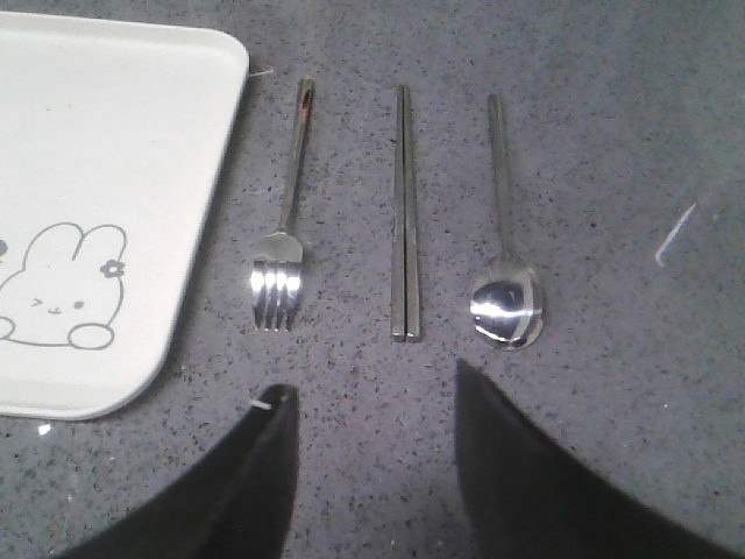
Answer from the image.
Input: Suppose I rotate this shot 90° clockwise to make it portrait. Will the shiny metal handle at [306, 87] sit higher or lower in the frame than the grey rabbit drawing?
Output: lower
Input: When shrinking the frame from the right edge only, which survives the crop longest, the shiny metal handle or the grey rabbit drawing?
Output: the grey rabbit drawing
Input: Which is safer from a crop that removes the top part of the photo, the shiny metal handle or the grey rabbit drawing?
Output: the grey rabbit drawing
